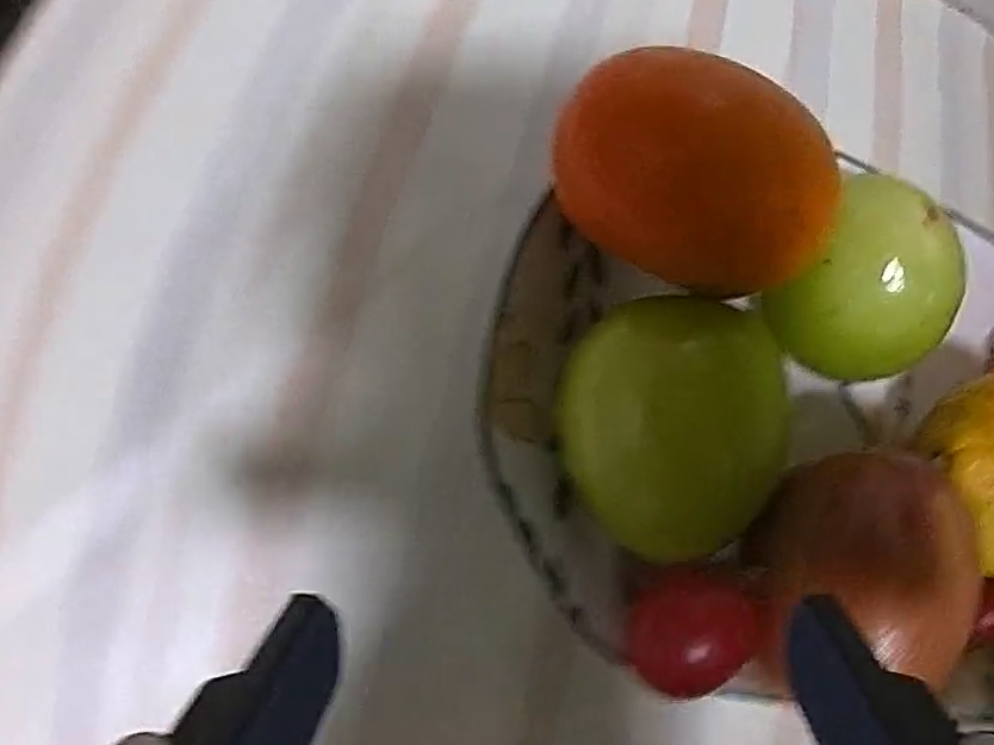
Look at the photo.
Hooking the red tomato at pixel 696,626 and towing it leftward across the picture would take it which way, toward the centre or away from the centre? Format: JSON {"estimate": "toward the centre"}
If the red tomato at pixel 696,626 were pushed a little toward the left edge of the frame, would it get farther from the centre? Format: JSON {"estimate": "no"}
